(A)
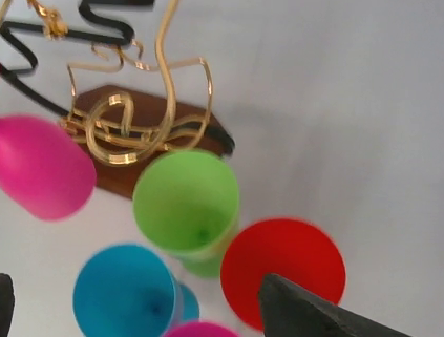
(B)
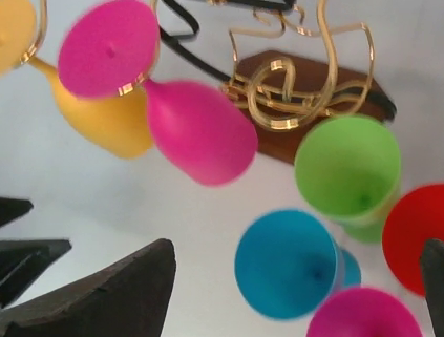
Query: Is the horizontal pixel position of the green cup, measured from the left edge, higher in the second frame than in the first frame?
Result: Yes.
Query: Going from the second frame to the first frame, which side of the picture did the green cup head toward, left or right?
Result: Left.
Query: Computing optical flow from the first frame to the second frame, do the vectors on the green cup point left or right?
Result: Right.
